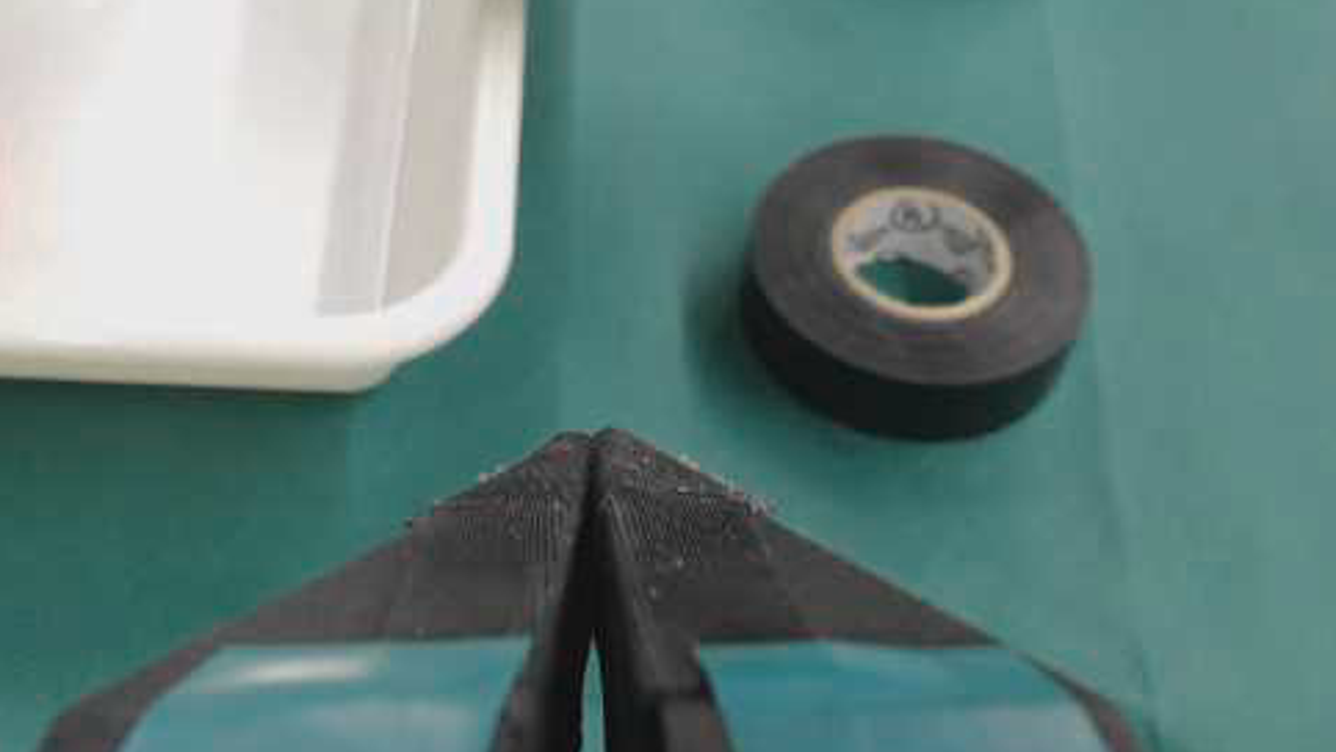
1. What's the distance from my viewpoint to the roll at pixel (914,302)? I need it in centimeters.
approx. 32.9 centimeters
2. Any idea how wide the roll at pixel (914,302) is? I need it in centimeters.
approx. 6.0 centimeters
